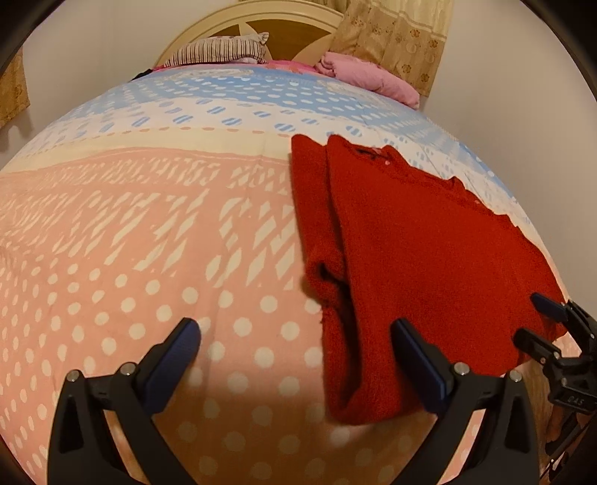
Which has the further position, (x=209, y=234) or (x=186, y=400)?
(x=209, y=234)

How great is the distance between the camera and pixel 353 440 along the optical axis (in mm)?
83

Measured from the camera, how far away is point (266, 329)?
0.12 m

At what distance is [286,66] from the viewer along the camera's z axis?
96.0 centimetres

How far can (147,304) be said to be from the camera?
0.11 metres

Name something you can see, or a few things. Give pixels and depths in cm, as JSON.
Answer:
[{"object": "bed", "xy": [148, 231], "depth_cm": 14.1}]

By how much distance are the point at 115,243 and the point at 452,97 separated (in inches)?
89.87

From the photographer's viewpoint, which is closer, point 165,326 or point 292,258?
point 165,326

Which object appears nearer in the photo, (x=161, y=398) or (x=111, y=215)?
(x=161, y=398)

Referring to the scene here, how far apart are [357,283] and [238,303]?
65 mm

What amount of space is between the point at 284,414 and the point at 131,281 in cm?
11.6

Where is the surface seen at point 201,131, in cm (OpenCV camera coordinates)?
(-11.6, -15.9, 24.6)

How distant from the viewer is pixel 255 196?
0.18 metres

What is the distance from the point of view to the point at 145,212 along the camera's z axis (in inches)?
5.97

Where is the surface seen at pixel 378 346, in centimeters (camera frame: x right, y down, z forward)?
(4.0, 4.2, 9.3)

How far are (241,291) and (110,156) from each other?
248 mm

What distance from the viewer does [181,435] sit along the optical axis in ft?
0.23

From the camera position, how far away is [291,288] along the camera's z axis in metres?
0.13
